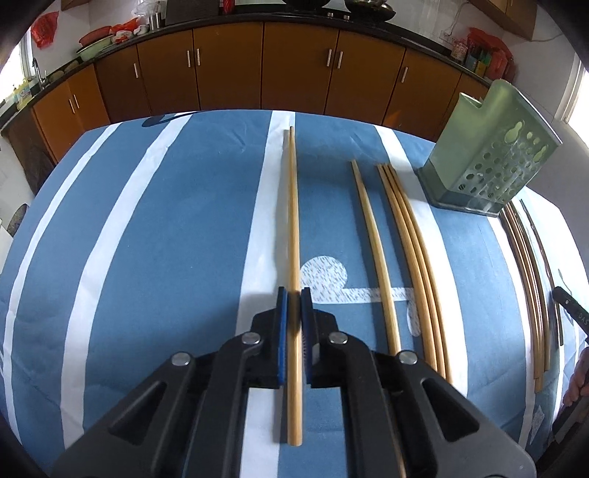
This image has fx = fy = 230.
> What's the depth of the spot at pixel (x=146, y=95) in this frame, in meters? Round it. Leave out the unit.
0.96
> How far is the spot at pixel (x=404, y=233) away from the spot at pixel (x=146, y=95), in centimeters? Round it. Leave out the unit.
156
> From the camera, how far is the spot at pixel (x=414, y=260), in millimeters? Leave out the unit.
145
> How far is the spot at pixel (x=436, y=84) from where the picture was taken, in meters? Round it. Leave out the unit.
0.90
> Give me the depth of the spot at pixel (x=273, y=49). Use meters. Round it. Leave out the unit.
0.84
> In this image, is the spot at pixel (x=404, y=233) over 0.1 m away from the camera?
yes
